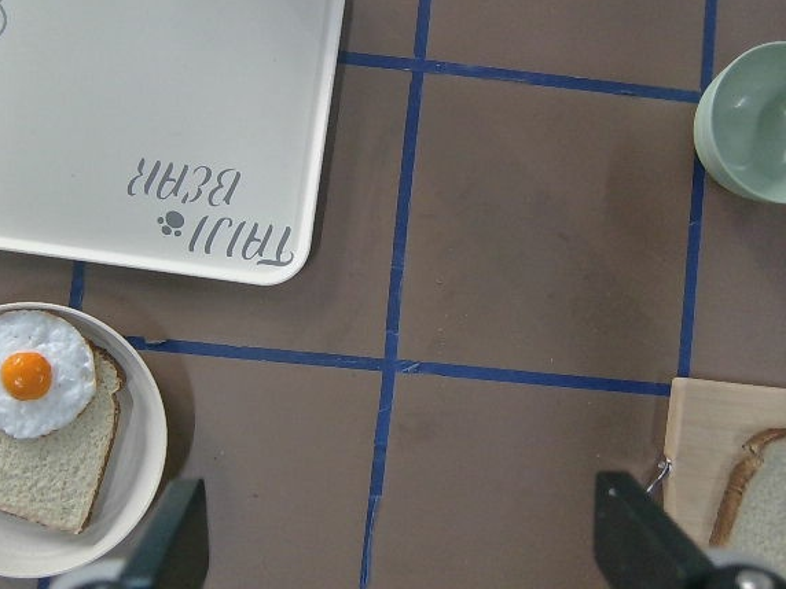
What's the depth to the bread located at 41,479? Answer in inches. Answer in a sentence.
The range from the camera to the bread located at 41,479 is 18.3 inches.
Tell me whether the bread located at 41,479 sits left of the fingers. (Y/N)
Y
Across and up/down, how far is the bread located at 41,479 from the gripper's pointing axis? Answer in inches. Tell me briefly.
Move 9.4 inches left and 5.2 inches down.
